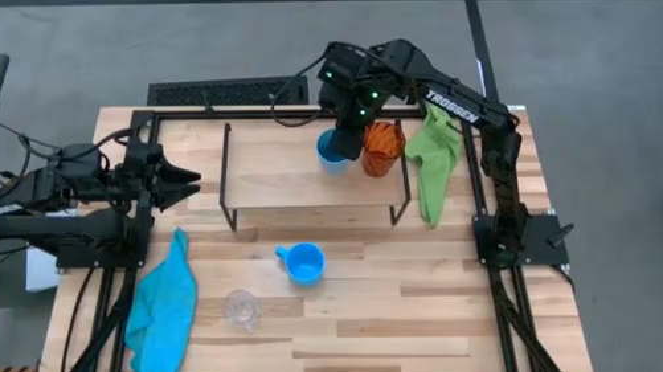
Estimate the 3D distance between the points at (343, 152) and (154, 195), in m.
0.343
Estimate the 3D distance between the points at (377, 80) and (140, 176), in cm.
42.8
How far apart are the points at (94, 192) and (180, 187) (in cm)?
14.4
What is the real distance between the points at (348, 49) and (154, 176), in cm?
41.4
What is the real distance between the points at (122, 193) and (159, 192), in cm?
7.3
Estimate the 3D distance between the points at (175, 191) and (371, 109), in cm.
37.6
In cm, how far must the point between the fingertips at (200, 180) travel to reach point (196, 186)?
2.3
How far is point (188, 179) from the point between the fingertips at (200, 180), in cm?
3.0
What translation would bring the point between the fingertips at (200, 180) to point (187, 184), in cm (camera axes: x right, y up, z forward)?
-1.7, -0.7, -2.6
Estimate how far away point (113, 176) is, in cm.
72.3
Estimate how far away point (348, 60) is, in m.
0.696
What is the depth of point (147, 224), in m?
0.697
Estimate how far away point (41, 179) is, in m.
0.711
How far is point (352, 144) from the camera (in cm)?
77.6
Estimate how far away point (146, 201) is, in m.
0.674
